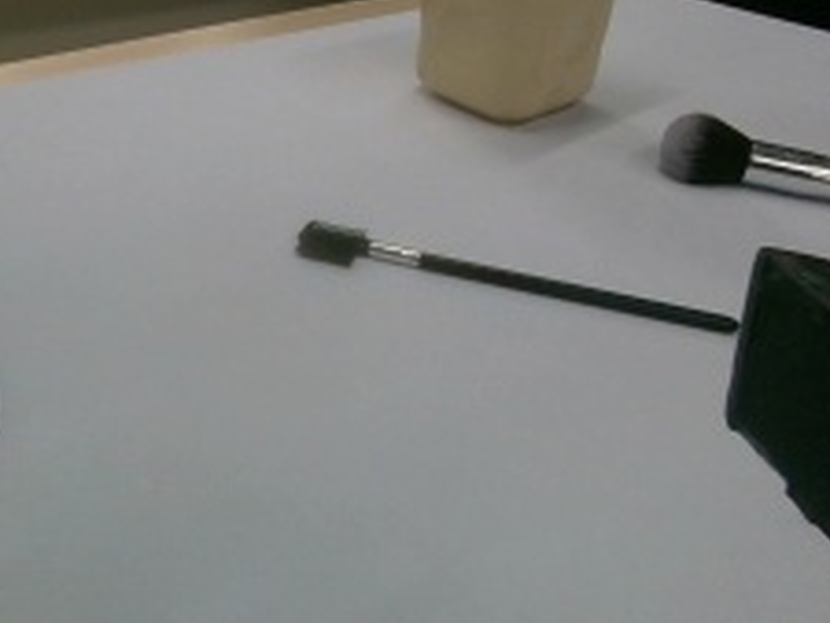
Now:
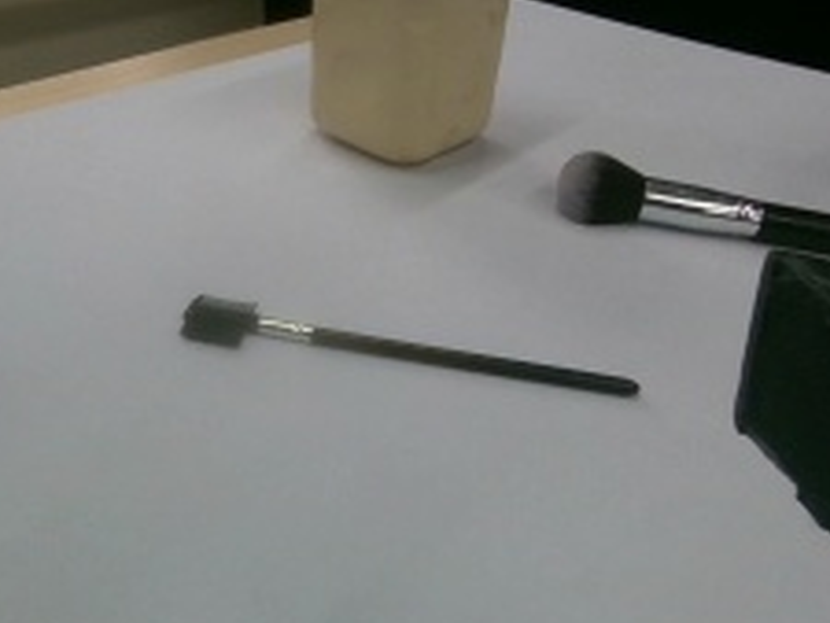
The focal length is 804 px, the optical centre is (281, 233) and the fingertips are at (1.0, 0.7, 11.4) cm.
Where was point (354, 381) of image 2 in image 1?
[458, 306]
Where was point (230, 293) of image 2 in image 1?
[341, 219]
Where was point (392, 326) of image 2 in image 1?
[496, 257]
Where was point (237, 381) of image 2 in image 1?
[348, 295]
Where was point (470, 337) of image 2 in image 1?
[573, 271]
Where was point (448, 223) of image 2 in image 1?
[550, 175]
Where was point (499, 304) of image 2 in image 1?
[600, 247]
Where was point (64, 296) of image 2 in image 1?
[181, 216]
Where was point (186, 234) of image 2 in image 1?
[296, 169]
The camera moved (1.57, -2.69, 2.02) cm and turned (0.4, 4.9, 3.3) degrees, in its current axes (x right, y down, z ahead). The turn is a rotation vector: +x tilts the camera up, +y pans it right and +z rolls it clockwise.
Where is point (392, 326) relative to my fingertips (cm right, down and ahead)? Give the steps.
Same point in image 1: (496, 257)
Lens distortion: small
With the camera's turn undone = (496, 257) rotated by (-0.4, -4.9, -3.3) degrees = (425, 252)
Shift in y = 252 - 326 = -74 px
Pixels from centre = 252 - 233 = 19 px
Depth = (focal length · move down - pixels from centre · move ahead) / shift = (804 · (-2.69) - 19 · 2.02) / (-74) = (-2162.76 - 38.38) / (-74) = -2201.14 / (-74) = 29.7 cm
Right of the camera = (x - centre x) · depth / focal length = (392 - 281) · 29.7 / 804 = 4.1 cm
Down from the camera = (y - centre y) · depth / focal length = (326 - 233) · 29.7 / 804 = 3.4 cm
From the fingertips = (right, down, depth) - fingertips = (4.1, 3.4, 29.7) - (1.0, 0.7, 11.4) = (3.1, 2.7, 18.3) cm
Between the fingers? no
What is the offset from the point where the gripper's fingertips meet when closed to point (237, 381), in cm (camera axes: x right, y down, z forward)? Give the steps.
Same point in image 1: (348, 295)
Lens distortion: small
With the camera's turn undone = (348, 295) rotated by (-0.4, -4.9, -3.3) degrees = (283, 298)
Shift in y = 298 - 381 = -83 px
Pixels from centre = 298 - 233 = 65 px
Depth = (focal length · move down - pixels from centre · move ahead) / shift = (804 · (-2.69) - 65 · 2.02) / (-83) = (-2162.76 - 131.3) / (-83) = -2294.06 / (-83) = 27.6 cm
Right of the camera = (x - centre x) · depth / focal length = (237 - 281) · 27.6 / 804 = -1.5 cm
Down from the camera = (y - centre y) · depth / focal length = (381 - 233) · 27.6 / 804 = 5.1 cm
From the fingertips = (right, down, depth) - fingertips = (-1.5, 5.1, 27.6) - (1.0, 0.7, 11.4) = (-2.5, 4.4, 16.2) cm
Between the fingers? no
